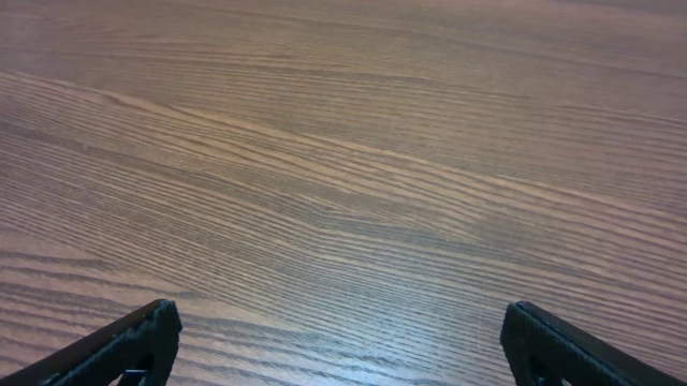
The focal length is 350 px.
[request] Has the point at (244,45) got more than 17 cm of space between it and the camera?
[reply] yes
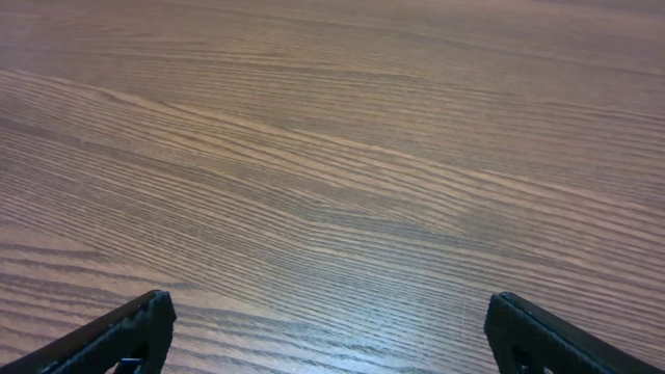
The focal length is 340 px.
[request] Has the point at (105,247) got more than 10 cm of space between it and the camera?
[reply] yes
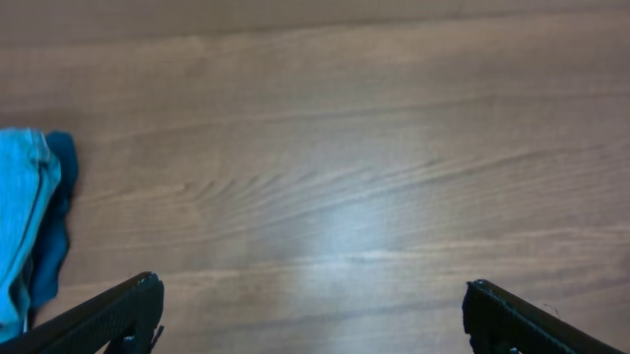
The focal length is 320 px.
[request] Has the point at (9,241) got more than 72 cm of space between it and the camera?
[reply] no
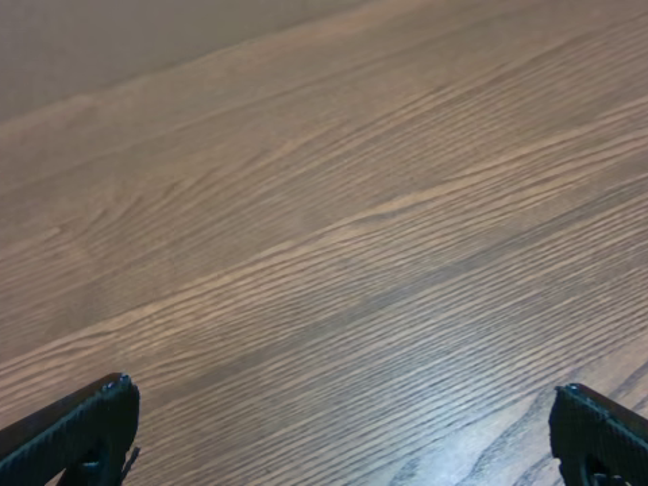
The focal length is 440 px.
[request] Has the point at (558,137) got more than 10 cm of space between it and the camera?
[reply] yes
